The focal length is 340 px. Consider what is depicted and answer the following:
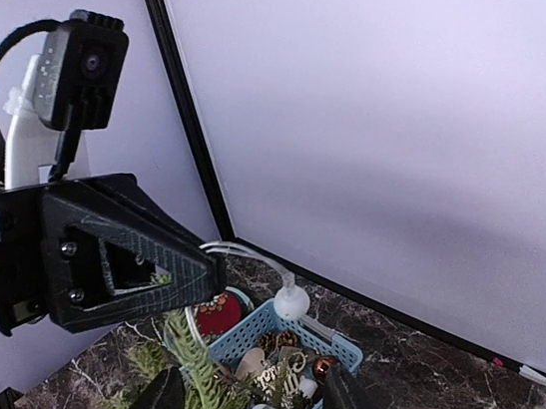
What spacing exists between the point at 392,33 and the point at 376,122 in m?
0.134

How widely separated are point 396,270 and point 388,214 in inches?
4.68

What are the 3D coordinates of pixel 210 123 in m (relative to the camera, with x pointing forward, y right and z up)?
(0.763, -0.143, 0.187)

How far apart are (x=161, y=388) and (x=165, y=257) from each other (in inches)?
1.93

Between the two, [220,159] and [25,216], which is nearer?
[25,216]

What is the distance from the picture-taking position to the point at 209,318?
0.668 meters

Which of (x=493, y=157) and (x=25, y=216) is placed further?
(x=493, y=157)

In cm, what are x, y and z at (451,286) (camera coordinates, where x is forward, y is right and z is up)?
(51.7, 30.5, -13.7)

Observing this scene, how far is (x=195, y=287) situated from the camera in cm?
11.5

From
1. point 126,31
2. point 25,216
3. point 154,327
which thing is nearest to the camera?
point 25,216

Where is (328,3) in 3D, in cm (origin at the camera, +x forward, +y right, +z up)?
(41.8, 8.1, 28.0)

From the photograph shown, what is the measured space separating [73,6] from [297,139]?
0.525 metres

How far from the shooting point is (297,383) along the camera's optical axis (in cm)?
49.5

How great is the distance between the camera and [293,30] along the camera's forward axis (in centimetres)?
48.3

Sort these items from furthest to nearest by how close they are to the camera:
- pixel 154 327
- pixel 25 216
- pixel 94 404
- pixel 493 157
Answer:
1. pixel 154 327
2. pixel 94 404
3. pixel 493 157
4. pixel 25 216

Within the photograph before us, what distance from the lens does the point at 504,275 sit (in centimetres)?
43.2

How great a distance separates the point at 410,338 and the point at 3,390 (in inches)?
36.07

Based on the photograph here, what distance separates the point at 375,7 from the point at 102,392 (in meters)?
0.808

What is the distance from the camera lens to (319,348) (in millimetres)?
553

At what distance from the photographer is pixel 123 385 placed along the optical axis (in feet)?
1.860

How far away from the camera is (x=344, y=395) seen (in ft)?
0.256

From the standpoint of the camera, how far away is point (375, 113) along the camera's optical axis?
468 millimetres

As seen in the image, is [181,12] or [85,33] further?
[181,12]
